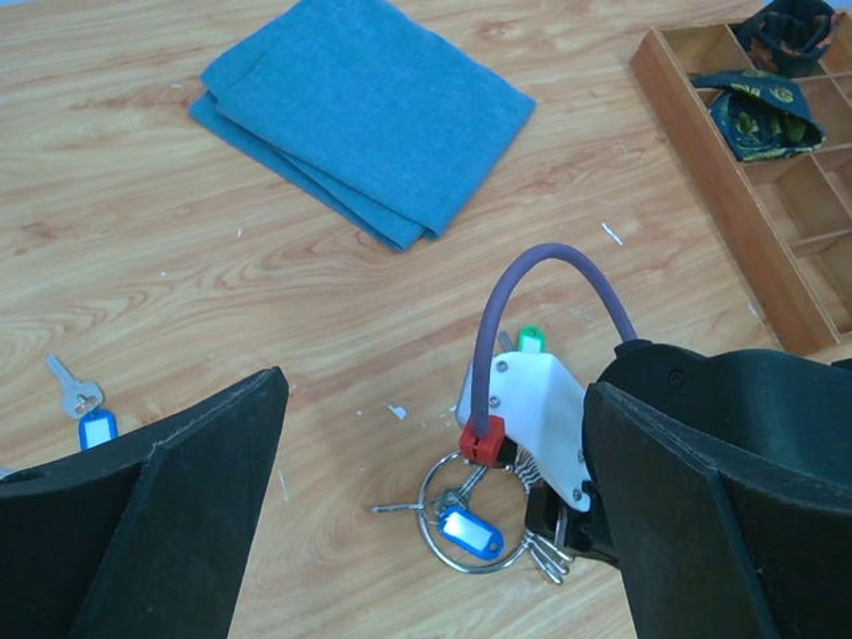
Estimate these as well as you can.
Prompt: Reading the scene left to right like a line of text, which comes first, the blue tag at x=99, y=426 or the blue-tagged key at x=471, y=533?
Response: The blue tag.

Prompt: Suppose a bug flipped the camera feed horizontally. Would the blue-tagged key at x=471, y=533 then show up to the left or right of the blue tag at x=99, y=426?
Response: Left.

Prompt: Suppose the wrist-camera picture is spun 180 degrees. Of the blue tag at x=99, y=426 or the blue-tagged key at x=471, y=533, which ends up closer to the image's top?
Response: The blue-tagged key.

